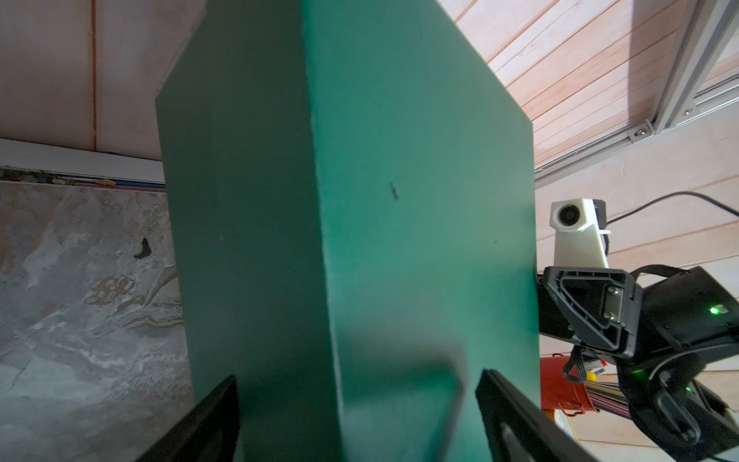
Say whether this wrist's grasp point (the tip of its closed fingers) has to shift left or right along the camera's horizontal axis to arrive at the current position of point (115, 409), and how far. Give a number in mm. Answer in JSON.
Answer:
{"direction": "left", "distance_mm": 152}

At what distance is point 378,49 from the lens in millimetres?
69

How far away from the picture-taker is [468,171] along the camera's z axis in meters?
0.112

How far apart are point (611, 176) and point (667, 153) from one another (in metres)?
0.087

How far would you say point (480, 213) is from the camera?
0.122 m

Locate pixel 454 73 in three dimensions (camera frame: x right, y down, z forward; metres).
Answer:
(0.037, -0.062, 0.105)

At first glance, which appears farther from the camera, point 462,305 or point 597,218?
point 597,218

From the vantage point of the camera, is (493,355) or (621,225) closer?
(493,355)

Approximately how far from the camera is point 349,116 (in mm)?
60

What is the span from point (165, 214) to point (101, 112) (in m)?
0.073

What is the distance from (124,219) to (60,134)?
0.215ft

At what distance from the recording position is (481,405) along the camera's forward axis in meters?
0.093

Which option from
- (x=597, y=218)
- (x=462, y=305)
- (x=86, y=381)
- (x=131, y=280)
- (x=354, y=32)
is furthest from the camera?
(x=597, y=218)

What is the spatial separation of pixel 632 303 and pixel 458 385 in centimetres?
22.7

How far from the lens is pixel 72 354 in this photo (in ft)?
0.504

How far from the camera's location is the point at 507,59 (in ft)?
0.852

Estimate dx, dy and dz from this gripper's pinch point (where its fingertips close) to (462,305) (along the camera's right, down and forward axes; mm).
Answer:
(39, -24, 8)

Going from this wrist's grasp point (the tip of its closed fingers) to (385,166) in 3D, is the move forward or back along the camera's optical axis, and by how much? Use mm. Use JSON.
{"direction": "back", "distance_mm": 26}

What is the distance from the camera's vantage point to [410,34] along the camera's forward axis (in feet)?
0.268

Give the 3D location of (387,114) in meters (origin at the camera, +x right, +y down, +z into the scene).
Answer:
(0.006, -0.031, 0.070)

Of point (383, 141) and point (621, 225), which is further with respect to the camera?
point (621, 225)

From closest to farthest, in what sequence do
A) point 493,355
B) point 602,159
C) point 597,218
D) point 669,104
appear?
point 493,355 → point 597,218 → point 669,104 → point 602,159

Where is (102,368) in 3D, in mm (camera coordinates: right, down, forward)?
(-162, 77, 160)

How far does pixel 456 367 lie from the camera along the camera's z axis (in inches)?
3.79

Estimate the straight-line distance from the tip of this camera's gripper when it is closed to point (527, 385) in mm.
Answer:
133

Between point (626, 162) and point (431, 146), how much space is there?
28.29 inches

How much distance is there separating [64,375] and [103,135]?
0.499 feet
